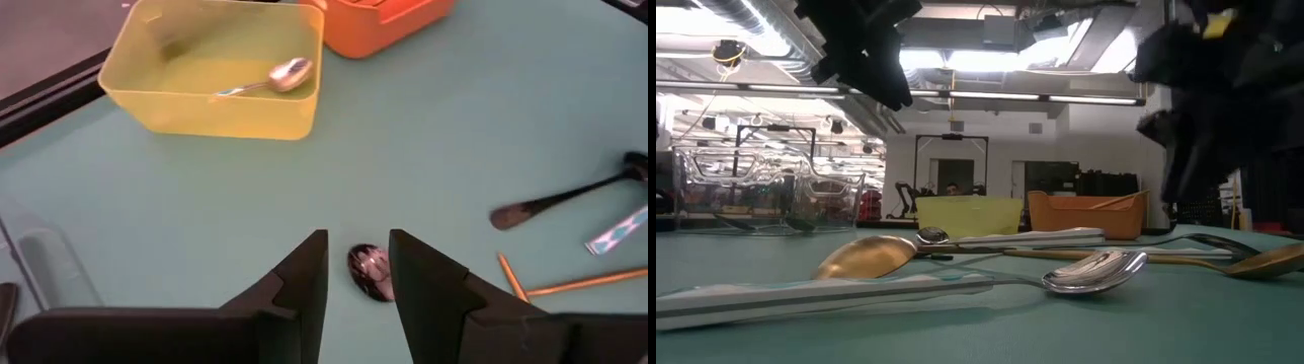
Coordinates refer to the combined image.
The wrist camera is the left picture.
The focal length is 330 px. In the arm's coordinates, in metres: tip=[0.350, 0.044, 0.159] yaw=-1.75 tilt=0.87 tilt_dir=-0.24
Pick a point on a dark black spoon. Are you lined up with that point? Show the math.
Dark black spoon: pixel (370, 273)
Going straight down, the gripper lands at: (325, 314)
Error right in the picture ≈ 0.032 m
Error up in the picture ≈ 0.028 m
Picture right, in the arm's axes = (cos(yaw), sin(yaw)) = (cos(-1.75), sin(-1.75)) = (-0.178, -0.984)
Picture up, in the arm's axes = (-sin(yaw), cos(yaw)) = (0.984, -0.178)
Move = error right × picture right + error up × picture up = 0.032 × (-0.178, -0.984) + 0.028 × (0.984, -0.178) = (0.022, -0.036) m
Target = tip + move = (0.350, 0.044) + (0.022, -0.036) = (0.372, 0.008) m
Length of the move = √(0.022² + (-0.036)²) = 0.042 m
Lined up (within 0.02 m)? 0.042 ≥ 0.02, so no
